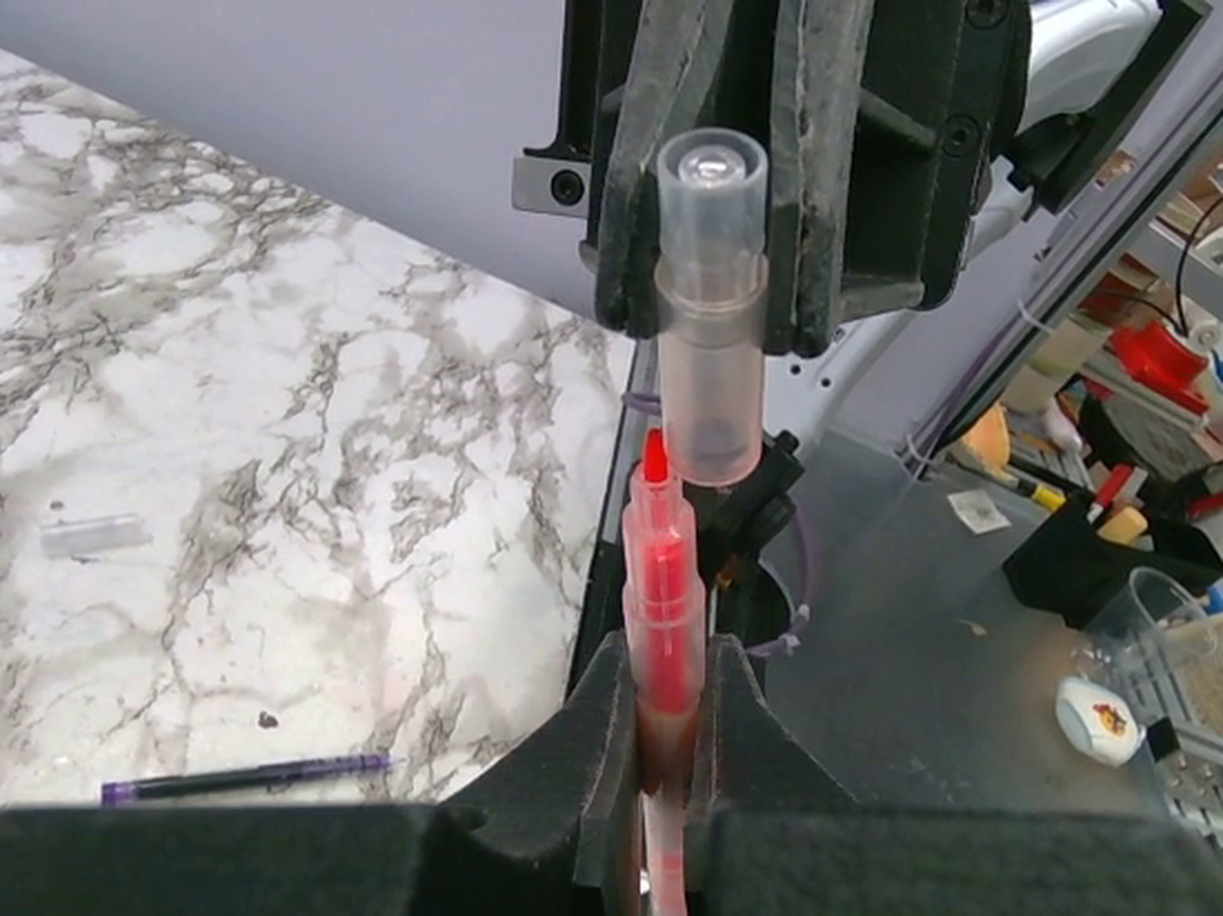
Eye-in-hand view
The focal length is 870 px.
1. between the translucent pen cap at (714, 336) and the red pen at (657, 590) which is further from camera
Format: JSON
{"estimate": "red pen"}
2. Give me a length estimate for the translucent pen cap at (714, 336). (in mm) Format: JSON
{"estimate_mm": 33}
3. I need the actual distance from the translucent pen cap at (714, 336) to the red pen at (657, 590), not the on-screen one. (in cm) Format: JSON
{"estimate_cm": 3.4}
